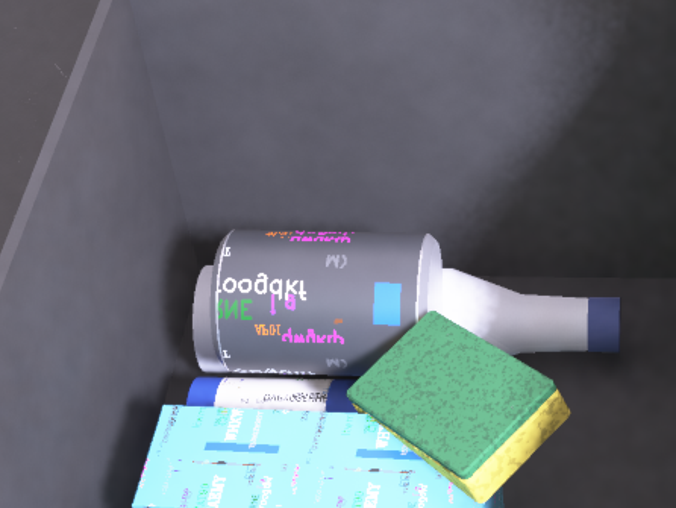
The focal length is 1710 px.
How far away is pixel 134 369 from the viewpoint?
0.910 meters

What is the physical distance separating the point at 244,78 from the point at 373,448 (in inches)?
9.20

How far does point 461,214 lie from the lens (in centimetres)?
97.3

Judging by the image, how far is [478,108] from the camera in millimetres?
917

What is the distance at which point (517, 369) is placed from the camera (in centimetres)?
78.0

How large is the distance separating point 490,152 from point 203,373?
0.206 meters

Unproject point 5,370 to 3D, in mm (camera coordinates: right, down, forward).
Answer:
(-141, 50, 733)

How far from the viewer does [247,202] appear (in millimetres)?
990

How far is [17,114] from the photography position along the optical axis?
268.2 cm

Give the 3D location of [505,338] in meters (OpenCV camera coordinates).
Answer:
(0.090, 0.046, 0.918)

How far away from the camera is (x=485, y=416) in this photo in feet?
2.523

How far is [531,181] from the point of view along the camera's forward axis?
3.109ft
